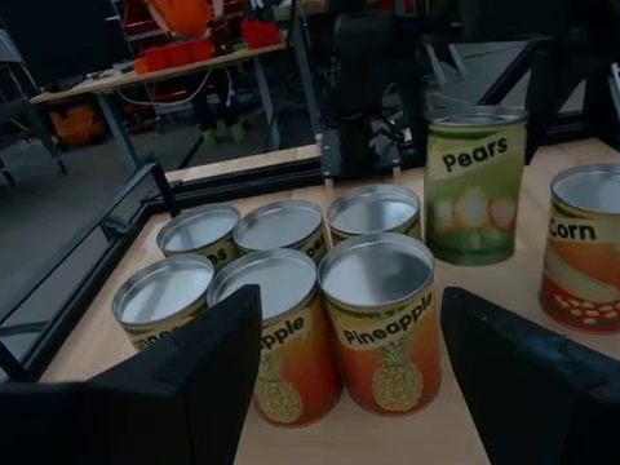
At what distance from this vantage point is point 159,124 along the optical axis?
430.9 centimetres

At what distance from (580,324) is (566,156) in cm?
38.2

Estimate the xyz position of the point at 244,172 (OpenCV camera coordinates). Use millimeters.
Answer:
(-113, -105, 736)

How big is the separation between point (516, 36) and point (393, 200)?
0.125 m

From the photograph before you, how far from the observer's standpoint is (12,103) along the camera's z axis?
334.9 centimetres

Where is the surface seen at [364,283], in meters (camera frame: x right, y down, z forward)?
(0.031, 0.029, 0.234)

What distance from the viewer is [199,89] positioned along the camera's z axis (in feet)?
11.021

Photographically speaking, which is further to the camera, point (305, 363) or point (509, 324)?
point (305, 363)

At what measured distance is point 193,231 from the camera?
323mm

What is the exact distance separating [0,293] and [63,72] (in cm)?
186.3

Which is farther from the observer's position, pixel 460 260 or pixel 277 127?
pixel 277 127

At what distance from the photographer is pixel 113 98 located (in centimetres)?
328.4

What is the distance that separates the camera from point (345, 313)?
22.9cm

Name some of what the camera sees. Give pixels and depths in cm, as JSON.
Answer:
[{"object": "Corn can", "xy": [605, 246], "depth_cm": 24.8}]

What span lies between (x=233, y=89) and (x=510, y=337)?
3704 millimetres

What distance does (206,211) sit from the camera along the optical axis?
1.121 ft

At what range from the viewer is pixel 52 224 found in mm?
2981

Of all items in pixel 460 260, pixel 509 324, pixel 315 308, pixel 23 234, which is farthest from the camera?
pixel 23 234
